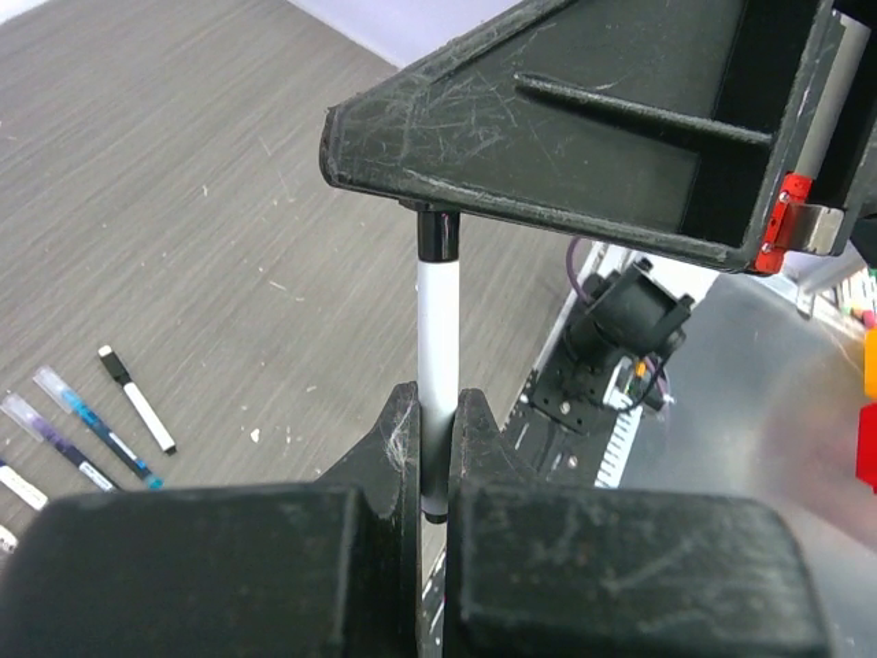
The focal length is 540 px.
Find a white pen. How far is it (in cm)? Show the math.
Location: (111, 359)
Endpoints: (101, 347), (172, 453)
Apparent span = √((172 - 101)² + (453 - 347)²) = 128 px
Physical span ≈ 11.2 cm
Distance from the camera = focal length · physical span / apparent span = 540 · 11.2 / 128 = 47.2 cm
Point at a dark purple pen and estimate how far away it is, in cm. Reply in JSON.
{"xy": [14, 405], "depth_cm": 42.1}
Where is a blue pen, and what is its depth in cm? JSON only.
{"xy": [47, 377], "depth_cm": 43.9}
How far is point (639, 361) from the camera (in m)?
0.615
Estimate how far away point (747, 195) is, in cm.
10.1
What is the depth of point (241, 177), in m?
0.584
